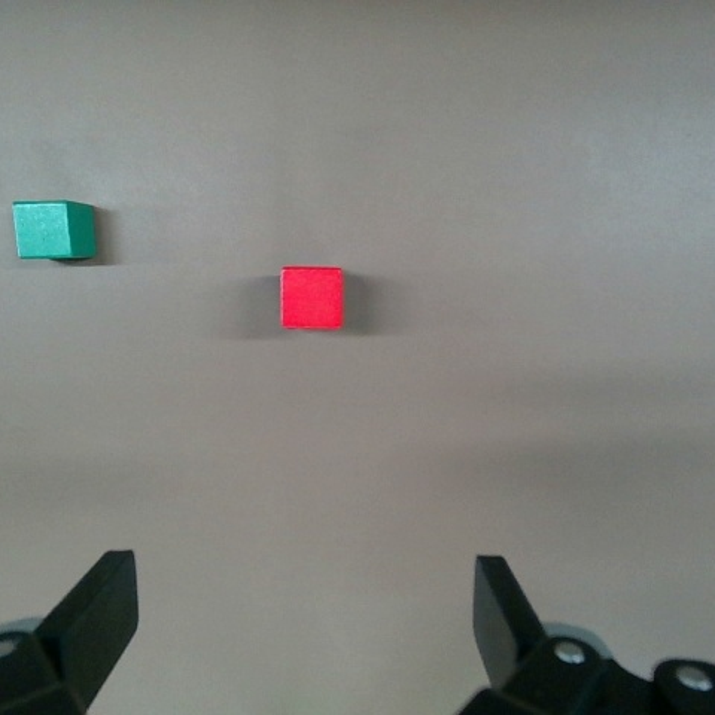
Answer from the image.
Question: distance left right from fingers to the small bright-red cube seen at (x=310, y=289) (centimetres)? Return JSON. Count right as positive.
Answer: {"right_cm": -2.0}

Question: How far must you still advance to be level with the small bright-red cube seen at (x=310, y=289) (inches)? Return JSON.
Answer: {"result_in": 14.0}

